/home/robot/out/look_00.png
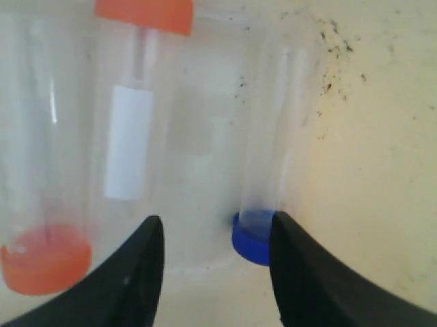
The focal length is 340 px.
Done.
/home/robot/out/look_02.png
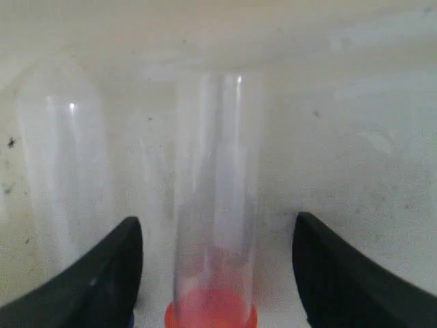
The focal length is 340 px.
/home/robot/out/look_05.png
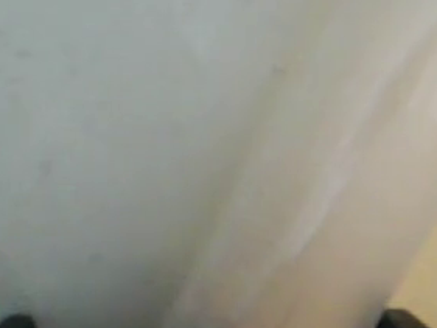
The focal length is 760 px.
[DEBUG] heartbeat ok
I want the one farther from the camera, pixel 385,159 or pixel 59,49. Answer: Ranking pixel 385,159 and pixel 59,49 by depth, the farther comes out as pixel 385,159.
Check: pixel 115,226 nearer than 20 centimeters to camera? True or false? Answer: True.
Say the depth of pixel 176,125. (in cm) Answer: The picture puts pixel 176,125 at a depth of 10.9 centimeters.
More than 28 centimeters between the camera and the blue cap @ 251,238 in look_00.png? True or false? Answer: False.
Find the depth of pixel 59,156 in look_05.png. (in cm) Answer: Judging by eye, pixel 59,156 in look_05.png is 10.4 centimeters from the camera.
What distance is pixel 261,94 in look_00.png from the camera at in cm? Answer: Pixel 261,94 in look_00.png has a depth from the camera of 15.5 centimeters.
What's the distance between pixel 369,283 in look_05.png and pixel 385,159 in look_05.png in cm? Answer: Taking depth into account, pixel 369,283 in look_05.png and pixel 385,159 in look_05.png are 2.2 centimeters apart.
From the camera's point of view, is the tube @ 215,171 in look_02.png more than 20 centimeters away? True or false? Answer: False.
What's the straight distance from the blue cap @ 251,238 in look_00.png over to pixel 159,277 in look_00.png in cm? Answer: The actual distance between the blue cap @ 251,238 in look_00.png and pixel 159,277 in look_00.png is close to 6.0 centimeters.
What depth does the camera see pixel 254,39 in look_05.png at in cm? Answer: The camera is separated from pixel 254,39 in look_05.png by 10.8 centimeters.
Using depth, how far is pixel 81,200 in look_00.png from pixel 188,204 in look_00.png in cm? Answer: From pixel 81,200 in look_00.png to pixel 188,204 in look_00.png it is 4.8 centimeters.
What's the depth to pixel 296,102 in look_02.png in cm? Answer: Looking through the camera, pixel 296,102 in look_02.png is about 11.0 centimeters away.
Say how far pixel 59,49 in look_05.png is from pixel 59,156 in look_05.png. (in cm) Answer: From pixel 59,49 in look_05.png to pixel 59,156 in look_05.png it is 1.5 centimeters.
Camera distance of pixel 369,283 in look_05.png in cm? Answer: The camera sees pixel 369,283 in look_05.png at a depth of 12.6 centimeters.
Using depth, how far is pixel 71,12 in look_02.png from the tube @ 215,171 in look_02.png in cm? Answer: The actual distance between pixel 71,12 in look_02.png and the tube @ 215,171 in look_02.png is close to 7.3 centimeters.
